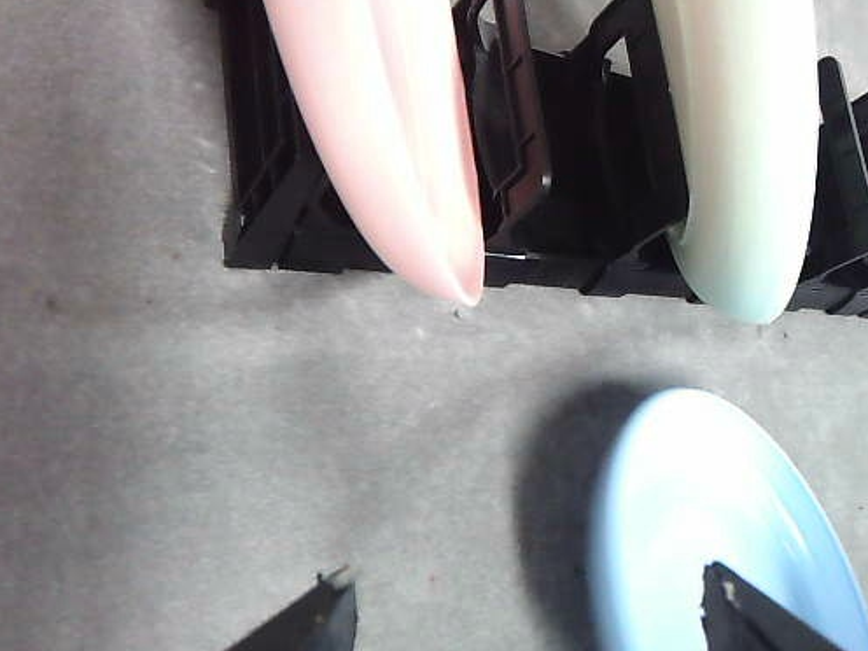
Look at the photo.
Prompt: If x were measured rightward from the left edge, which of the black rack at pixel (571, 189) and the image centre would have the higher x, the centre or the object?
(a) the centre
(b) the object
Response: b

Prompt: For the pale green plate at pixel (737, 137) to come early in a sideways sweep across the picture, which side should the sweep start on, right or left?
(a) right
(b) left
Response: a

